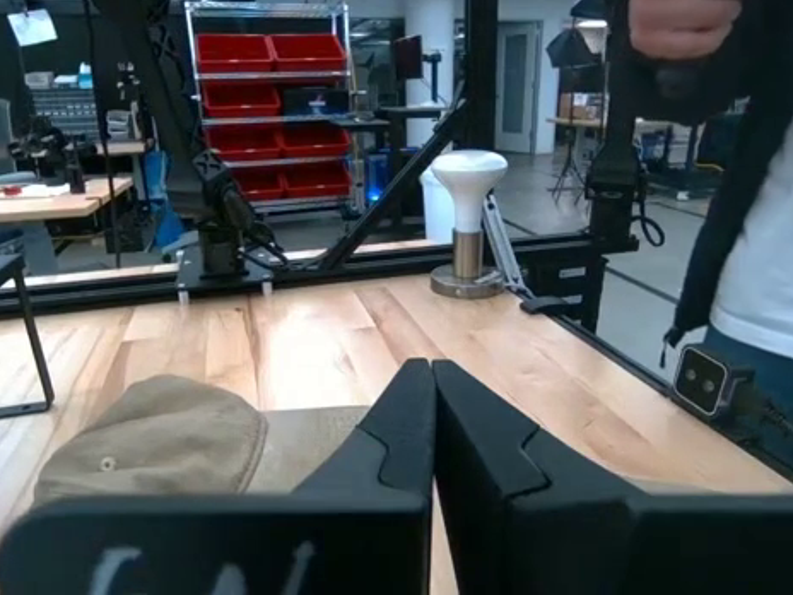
Does aligning the hand with the tan hat near <180, 440> involve moving right? Reply YES or NO.
NO
With 95mm more along my pointing direction, would I still be short of the tan hat near <180, 440>? Reply YES or NO.
YES
